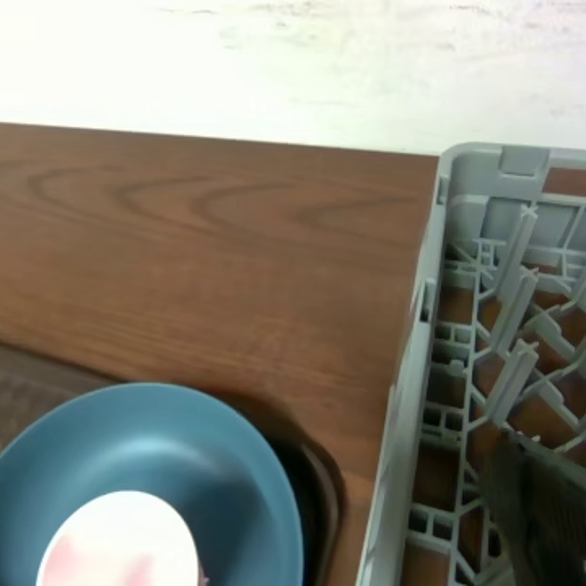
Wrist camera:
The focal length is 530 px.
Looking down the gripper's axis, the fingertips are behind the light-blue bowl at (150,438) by 20.8 cm.
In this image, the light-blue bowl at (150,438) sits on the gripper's left.
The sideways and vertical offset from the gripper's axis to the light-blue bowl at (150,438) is 5.5 cm to the left and 16.5 cm down.
